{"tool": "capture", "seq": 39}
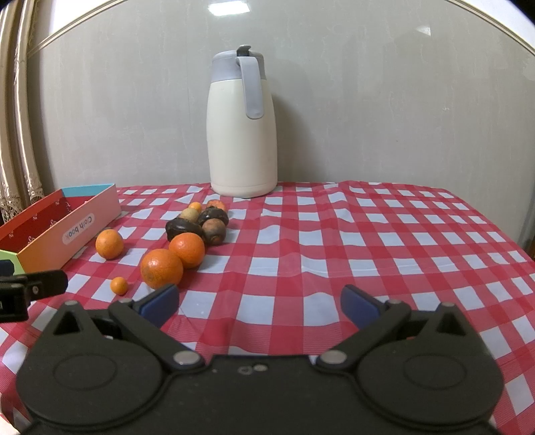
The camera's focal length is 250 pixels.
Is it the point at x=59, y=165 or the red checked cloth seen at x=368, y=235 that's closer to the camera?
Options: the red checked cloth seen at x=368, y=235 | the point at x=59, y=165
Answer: the red checked cloth seen at x=368, y=235
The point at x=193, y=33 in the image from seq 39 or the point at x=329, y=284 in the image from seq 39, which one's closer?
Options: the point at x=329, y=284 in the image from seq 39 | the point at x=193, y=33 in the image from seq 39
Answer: the point at x=329, y=284 in the image from seq 39
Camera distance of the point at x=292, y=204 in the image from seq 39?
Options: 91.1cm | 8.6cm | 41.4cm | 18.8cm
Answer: 41.4cm
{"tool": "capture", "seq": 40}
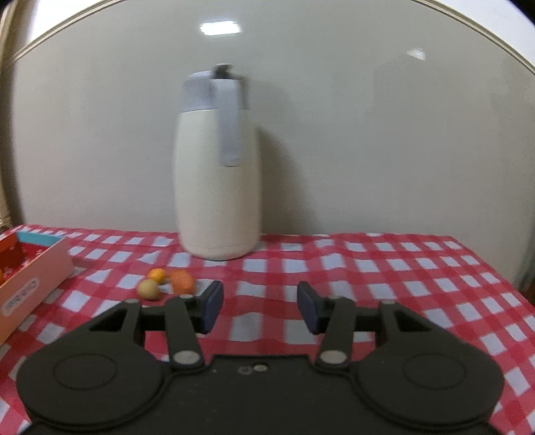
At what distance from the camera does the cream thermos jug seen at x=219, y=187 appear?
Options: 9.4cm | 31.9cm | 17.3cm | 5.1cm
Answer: 31.9cm
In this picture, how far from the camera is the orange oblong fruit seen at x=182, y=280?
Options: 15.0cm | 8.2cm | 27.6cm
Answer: 27.6cm
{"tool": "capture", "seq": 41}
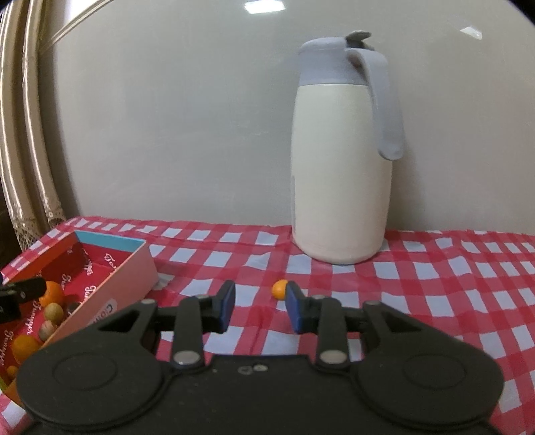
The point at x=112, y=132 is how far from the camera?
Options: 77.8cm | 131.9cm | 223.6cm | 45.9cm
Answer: 45.9cm
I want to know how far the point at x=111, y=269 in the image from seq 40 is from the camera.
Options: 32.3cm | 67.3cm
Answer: 32.3cm
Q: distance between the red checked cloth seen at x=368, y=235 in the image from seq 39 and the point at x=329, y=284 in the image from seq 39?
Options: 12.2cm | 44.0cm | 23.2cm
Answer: 12.2cm
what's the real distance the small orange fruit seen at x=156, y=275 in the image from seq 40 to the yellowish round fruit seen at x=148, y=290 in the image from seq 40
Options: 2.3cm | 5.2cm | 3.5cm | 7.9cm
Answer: 3.5cm
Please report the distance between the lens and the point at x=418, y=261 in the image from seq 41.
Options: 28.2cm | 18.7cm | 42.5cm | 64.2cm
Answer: 28.2cm
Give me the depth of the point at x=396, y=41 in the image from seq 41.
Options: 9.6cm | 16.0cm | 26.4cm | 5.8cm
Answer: 26.4cm
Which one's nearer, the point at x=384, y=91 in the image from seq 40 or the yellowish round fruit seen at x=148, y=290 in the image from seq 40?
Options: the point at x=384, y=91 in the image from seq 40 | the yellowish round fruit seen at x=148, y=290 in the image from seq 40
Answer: the yellowish round fruit seen at x=148, y=290 in the image from seq 40
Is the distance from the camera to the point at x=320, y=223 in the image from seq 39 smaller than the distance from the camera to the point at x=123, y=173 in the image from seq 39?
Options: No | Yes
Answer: Yes
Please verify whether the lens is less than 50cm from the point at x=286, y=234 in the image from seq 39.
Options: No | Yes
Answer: Yes
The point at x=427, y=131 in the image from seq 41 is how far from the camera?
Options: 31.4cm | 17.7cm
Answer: 31.4cm
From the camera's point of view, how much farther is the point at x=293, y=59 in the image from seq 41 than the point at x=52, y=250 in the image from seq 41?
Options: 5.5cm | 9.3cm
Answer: 5.5cm
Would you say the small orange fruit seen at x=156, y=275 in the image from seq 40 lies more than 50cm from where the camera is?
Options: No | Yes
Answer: No
